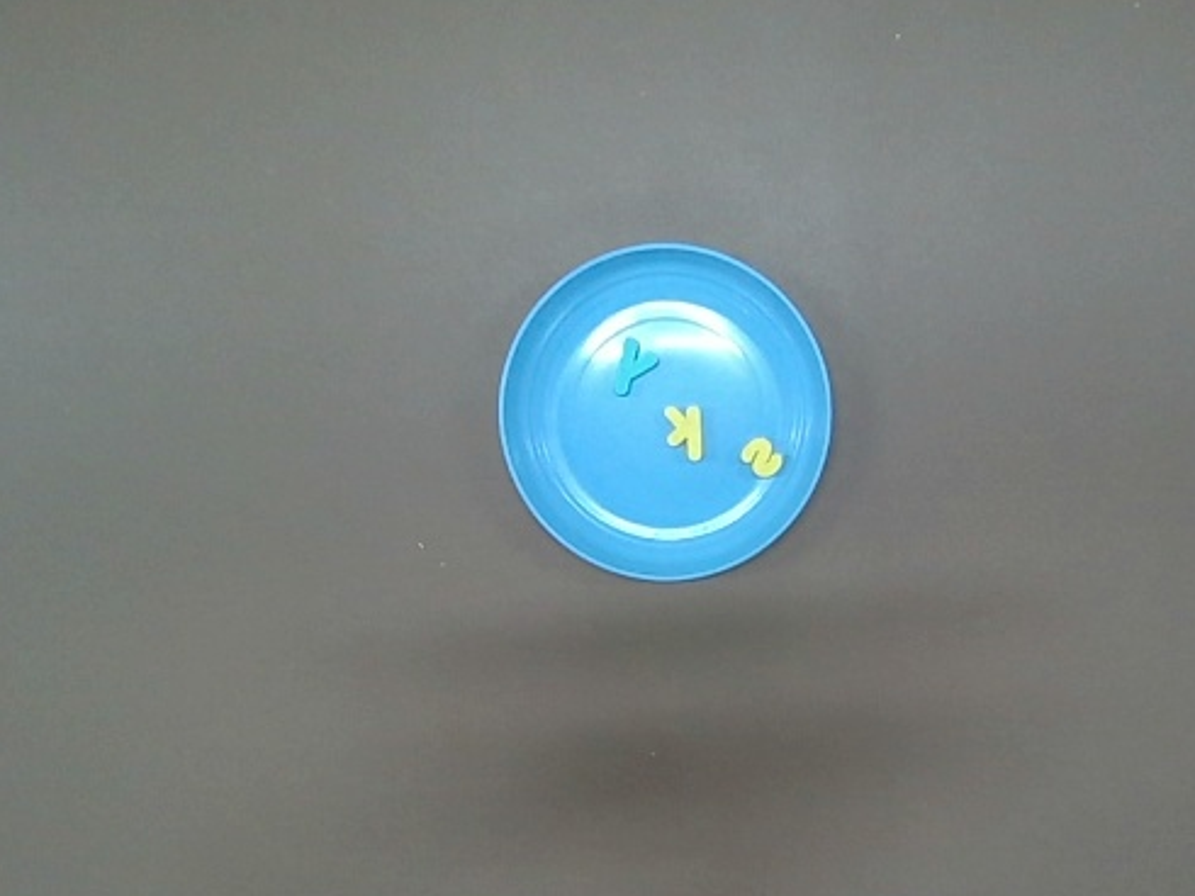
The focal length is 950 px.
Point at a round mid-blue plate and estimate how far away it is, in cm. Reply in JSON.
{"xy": [663, 390], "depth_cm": 57.3}
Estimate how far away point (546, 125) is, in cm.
55.2
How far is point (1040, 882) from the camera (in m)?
0.636
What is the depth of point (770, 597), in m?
0.603
